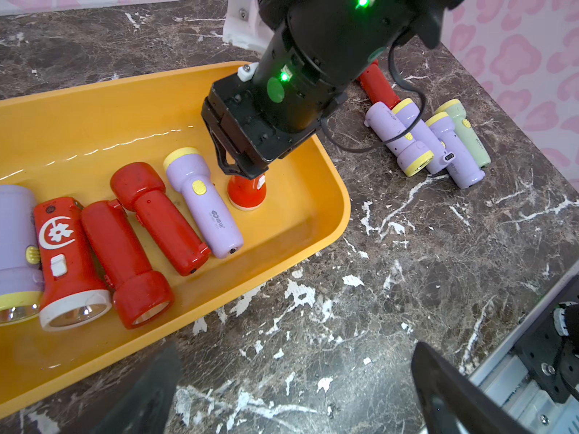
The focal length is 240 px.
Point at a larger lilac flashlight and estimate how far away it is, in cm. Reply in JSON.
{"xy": [6, 293], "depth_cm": 19.2}
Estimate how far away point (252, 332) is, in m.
0.258
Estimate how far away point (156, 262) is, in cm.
26.1
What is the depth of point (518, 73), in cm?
51.5
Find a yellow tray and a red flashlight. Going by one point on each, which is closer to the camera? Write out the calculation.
Yellow tray: pixel (52, 142), depth ≈ 26.4 cm
Red flashlight: pixel (143, 296), depth ≈ 21.2 cm
Depths: 21.2 < 26.4
Closer: red flashlight
